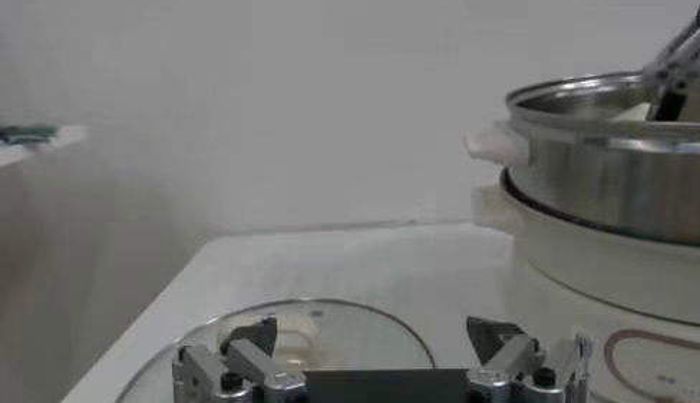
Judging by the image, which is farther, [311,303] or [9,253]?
[9,253]

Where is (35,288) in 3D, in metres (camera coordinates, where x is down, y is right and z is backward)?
(0.163, -0.588, -0.865)

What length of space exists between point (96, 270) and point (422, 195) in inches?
23.30

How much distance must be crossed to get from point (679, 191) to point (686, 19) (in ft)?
1.564

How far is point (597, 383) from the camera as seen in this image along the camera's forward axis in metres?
0.339

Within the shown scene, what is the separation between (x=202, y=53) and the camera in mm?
692

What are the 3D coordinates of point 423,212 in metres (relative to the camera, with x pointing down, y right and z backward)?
(0.018, 0.115, -0.734)

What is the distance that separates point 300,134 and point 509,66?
1.026 feet

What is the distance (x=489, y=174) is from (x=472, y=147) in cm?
34.3

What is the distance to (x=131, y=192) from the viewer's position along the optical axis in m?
0.779

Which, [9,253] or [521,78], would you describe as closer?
[521,78]

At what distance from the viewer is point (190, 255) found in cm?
80.6

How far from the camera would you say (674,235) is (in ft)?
0.904

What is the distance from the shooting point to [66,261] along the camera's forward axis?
83.7 centimetres

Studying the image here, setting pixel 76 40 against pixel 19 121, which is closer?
pixel 76 40

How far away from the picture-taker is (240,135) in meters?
0.727

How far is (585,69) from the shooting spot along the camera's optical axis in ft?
2.108
